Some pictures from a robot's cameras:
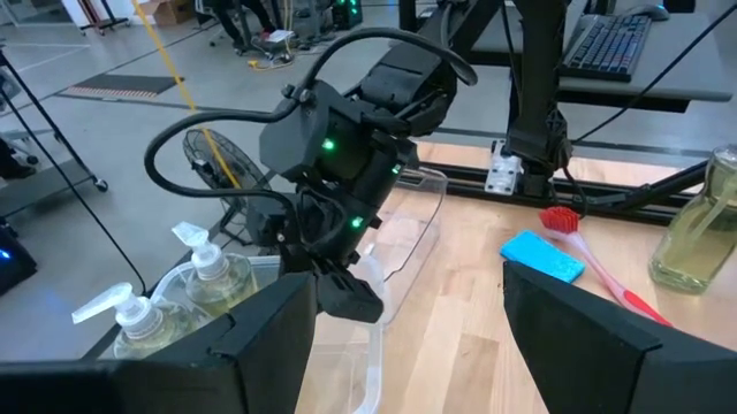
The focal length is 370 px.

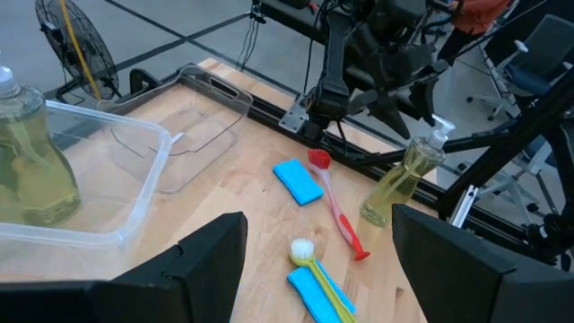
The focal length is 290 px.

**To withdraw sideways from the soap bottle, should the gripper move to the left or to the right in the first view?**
right

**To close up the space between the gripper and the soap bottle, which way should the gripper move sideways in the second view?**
right

